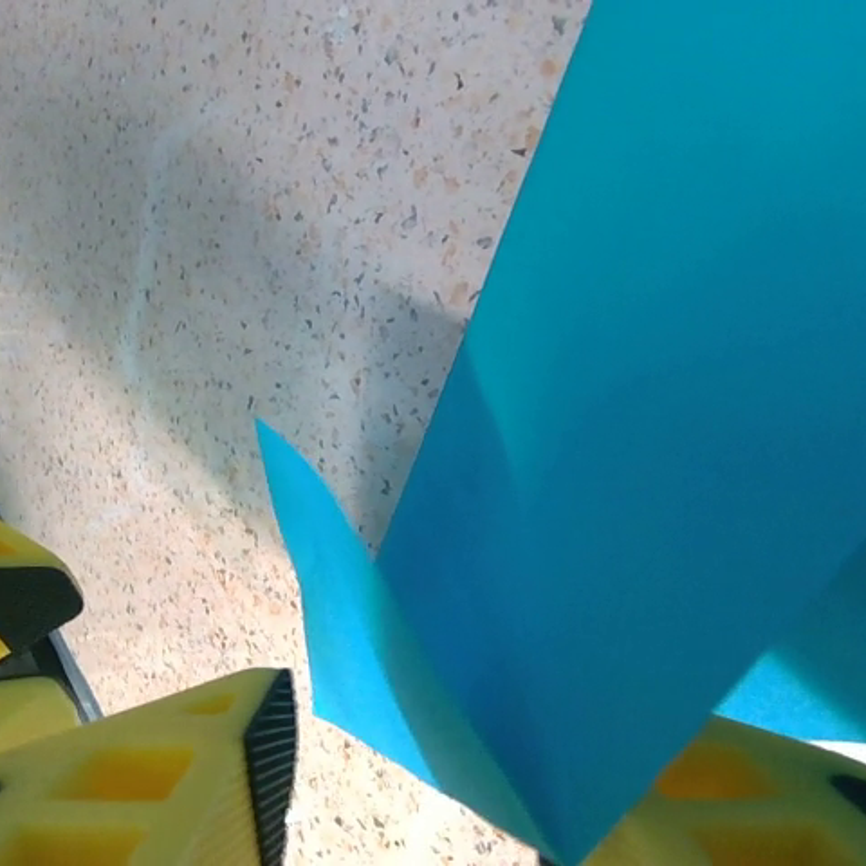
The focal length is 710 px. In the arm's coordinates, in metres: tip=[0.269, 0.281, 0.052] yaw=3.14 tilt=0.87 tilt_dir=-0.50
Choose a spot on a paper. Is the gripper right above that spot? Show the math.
Paper: at (686, 359)
Where the gripper would land: (591, 619)
Offset right in the image ≈ 0.019 m
Offset up in the image ≈ 0.044 m
Image right, in the arm's axes = (cos(yaw), sin(yaw)) = (cos(3.14), sin(3.14)) = (-1.000, 0.002)
Image up, in the arm's axes = (-sin(yaw), cos(yaw)) = (-0.002, -1.000)
Move = offset right × image right + offset up × image up = 0.019 × (-1.000, 0.002) + 0.044 × (-0.002, -1.000) = (-0.019, -0.044) m
New position = tip + move = (0.269, 0.281) + (-0.019, -0.044) = (0.250, 0.237) m
Distance to move = √((-0.019)² + (-0.044)²) = 0.048 m
Lined up (within 0.02 m)? 0.048 ≥ 0.02, so no
